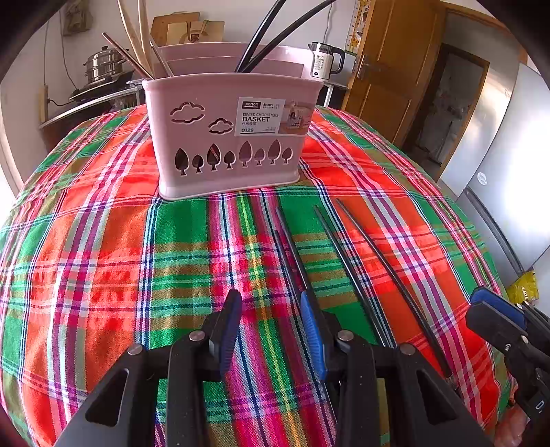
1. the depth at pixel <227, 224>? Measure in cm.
about 16.5 cm
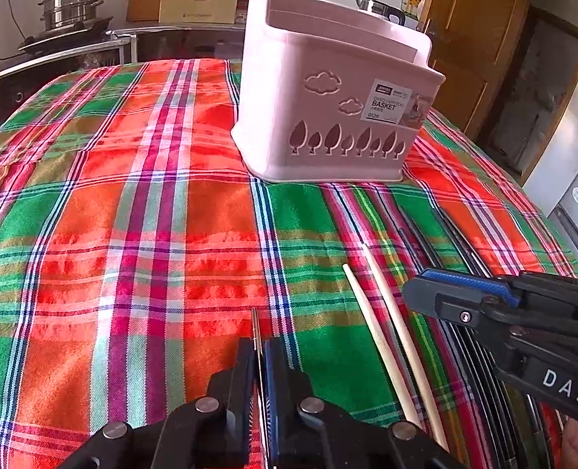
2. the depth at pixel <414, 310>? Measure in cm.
about 14.1 cm
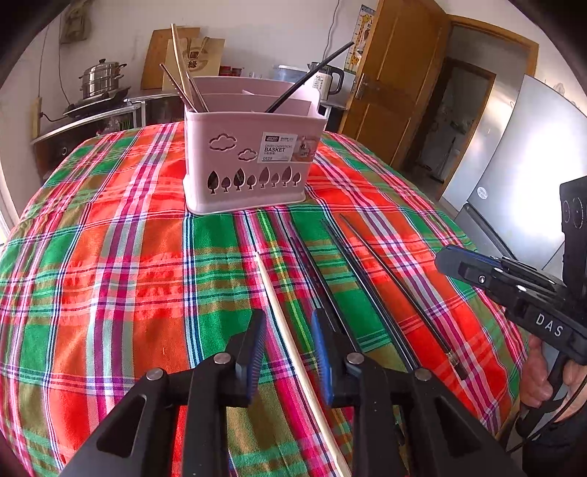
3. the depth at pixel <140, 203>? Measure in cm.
about 21.1 cm
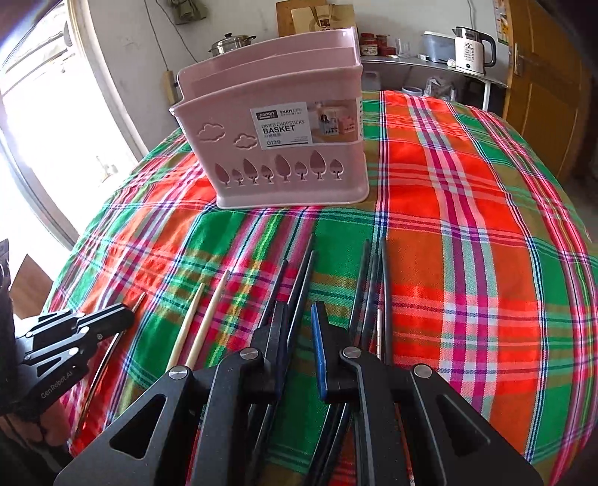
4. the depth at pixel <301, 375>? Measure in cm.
about 11.3 cm
